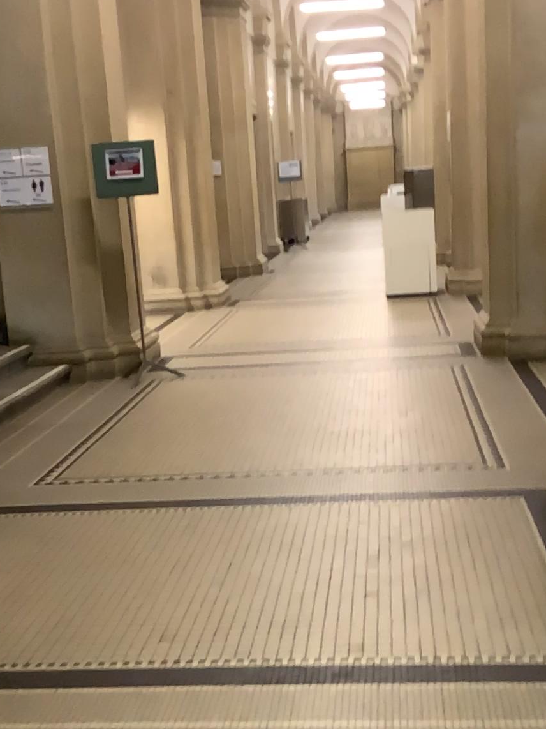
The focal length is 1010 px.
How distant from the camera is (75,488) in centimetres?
496

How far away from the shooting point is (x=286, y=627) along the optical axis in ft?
11.0

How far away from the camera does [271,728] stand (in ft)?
9.00

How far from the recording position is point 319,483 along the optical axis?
4.86 metres

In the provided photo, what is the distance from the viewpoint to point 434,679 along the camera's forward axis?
2944 millimetres

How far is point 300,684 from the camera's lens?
2972 mm

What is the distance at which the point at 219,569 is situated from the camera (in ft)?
12.8

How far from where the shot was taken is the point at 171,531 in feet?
14.3

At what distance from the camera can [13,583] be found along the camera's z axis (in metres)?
3.86
